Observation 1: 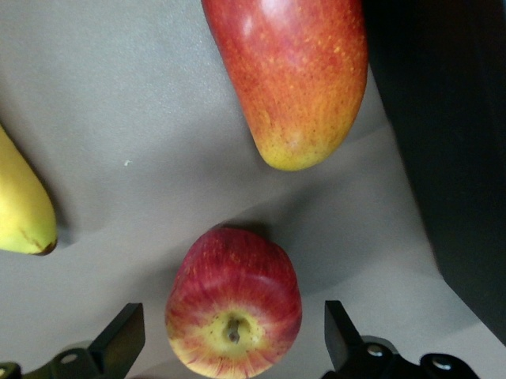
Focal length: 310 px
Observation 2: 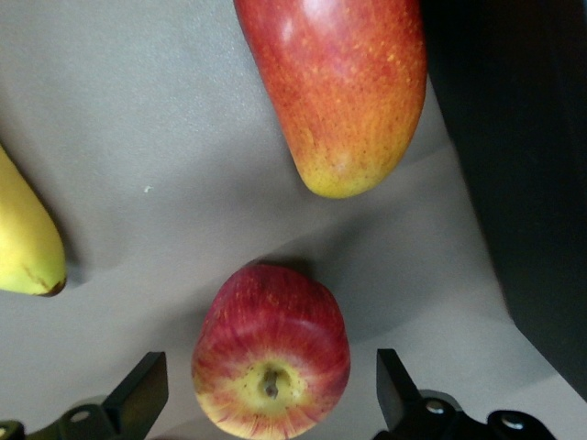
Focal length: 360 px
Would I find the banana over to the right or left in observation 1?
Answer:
Left
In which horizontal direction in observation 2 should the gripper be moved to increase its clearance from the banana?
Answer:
Right
